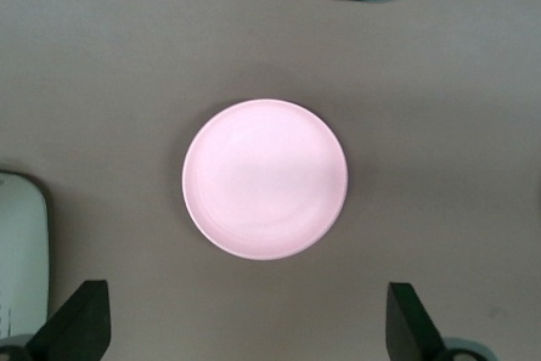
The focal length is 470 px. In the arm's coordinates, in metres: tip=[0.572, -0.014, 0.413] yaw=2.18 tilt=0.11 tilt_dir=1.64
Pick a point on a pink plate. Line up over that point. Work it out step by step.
Pink plate: at (264, 176)
Going straight down, the gripper lands at: (237, 135)
Offset right in the picture ≈ 0.032 m
Offset up in the picture ≈ -0.054 m
Picture right, in the arm's axes = (cos(yaw), sin(yaw)) = (cos(2.18), sin(2.18)) = (-0.572, 0.820)
Picture up, in the arm's axes = (-sin(yaw), cos(yaw)) = (-0.820, -0.572)
Move = offset right × picture right + offset up × picture up = 0.032 × (-0.572, 0.820) + (-0.054) × (-0.820, -0.572) = (0.026, 0.057) m
Goal = tip + move = (0.572, -0.014) + (0.026, 0.057) = (0.598, 0.043) m
Length of the move = √(0.026² + 0.057²) = 0.063 m
Lined up before the move (within 0.02 m)? 0.063 ≥ 0.02, so no
